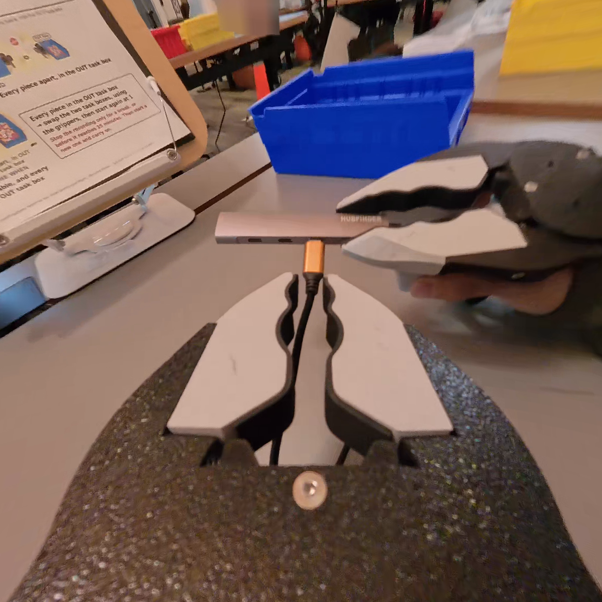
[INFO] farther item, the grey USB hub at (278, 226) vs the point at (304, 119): point at (304, 119)
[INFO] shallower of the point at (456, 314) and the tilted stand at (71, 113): point at (456, 314)
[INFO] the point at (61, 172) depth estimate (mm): 298
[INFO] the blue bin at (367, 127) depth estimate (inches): 14
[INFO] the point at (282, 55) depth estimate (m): 4.74
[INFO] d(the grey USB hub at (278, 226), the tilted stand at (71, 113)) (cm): 31
